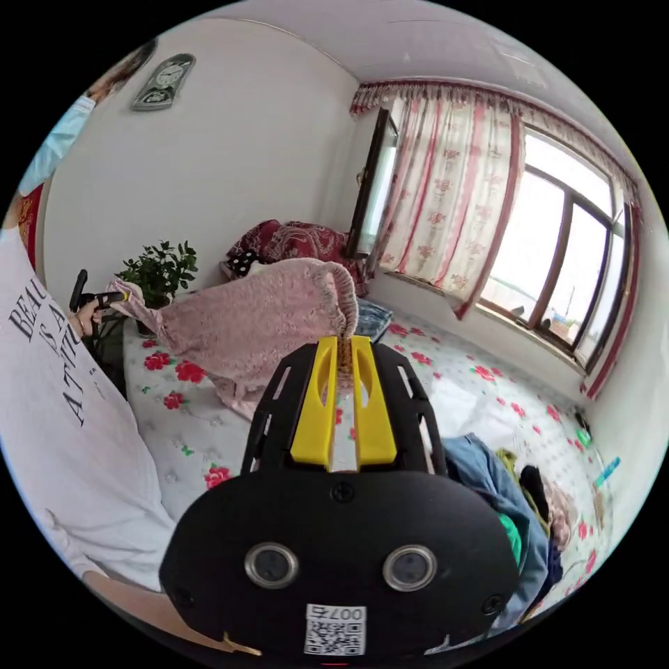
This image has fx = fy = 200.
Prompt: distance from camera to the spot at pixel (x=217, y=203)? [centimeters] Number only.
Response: 107.0

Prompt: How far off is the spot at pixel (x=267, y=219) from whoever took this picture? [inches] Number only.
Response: 58.6

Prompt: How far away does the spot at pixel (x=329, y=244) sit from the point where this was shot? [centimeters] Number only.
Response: 159.3

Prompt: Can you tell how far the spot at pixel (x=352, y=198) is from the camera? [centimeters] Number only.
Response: 184.4

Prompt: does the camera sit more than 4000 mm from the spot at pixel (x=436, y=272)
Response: No

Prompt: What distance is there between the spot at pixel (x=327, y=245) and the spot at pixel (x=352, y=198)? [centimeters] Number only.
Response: 84.5

